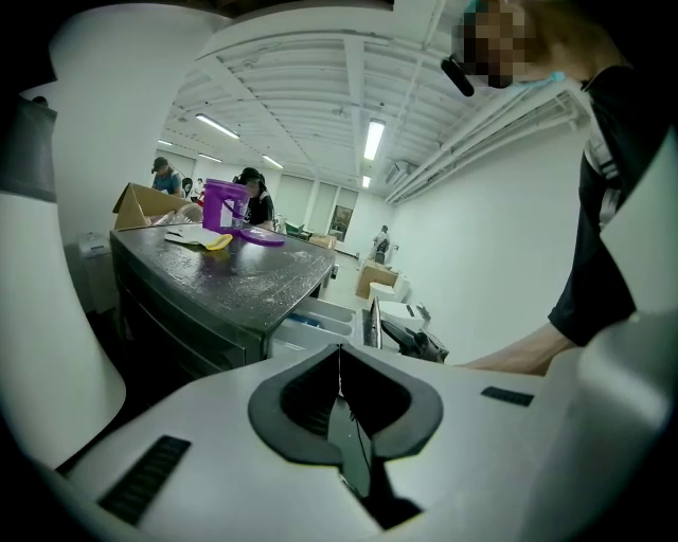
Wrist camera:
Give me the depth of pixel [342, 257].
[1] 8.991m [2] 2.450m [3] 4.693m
[3]
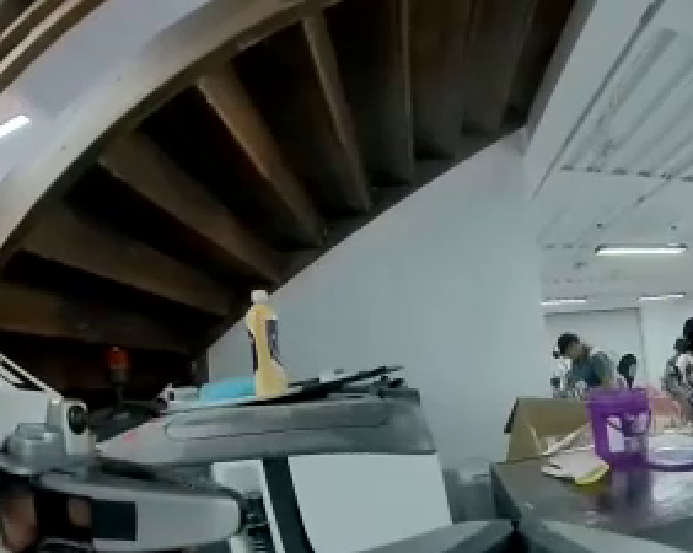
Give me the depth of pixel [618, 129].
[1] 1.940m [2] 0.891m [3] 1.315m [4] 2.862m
[1]
